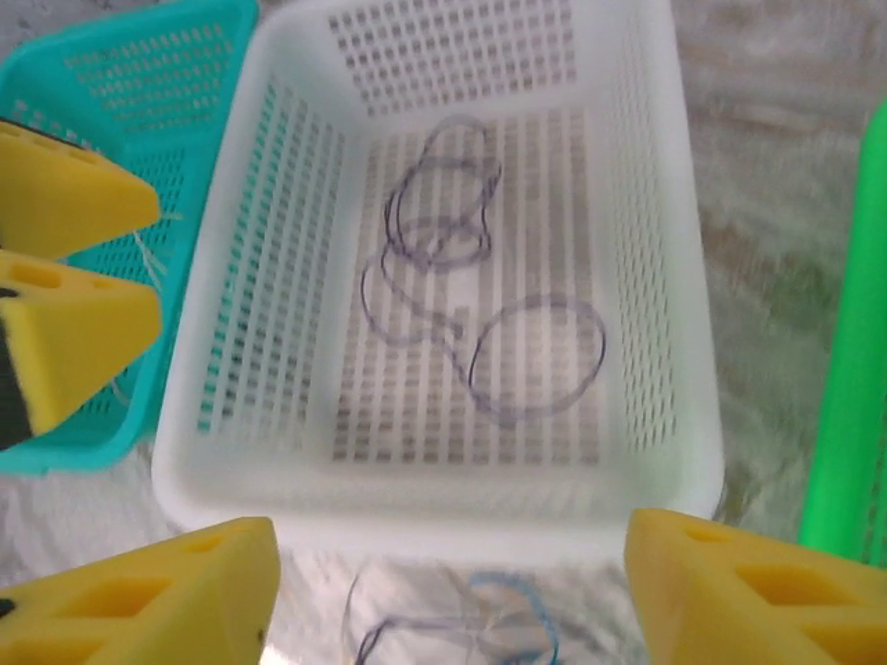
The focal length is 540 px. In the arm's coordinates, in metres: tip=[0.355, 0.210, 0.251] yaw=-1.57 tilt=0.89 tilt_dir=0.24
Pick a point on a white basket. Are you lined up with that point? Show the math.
White basket: at (458, 513)
Where the gripper would land, going straight down: (546, 554)
Gap right in the picture ≈ -0.035 m
Gap up in the picture ≈ 0.017 m
Picture right, in the arm's axes = (cos(yaw), sin(yaw)) = (cos(-1.57), sin(-1.57)) = (0.001, -1.000)
Picture up, in the arm's axes = (-sin(yaw), cos(yaw)) = (1.000, 0.001)
Move = gap right × picture right + gap up × picture up = -0.035 × (0.001, -1.000) + 0.017 × (1.000, 0.001) = (0.017, 0.035) m
New position = tip + move = (0.355, 0.210) + (0.017, 0.035) = (0.372, 0.245) m
Length of the move = √(0.017² + 0.035²) = 0.039 m
Lined up (within 0.02 m)? 0.039 ≥ 0.02, so no
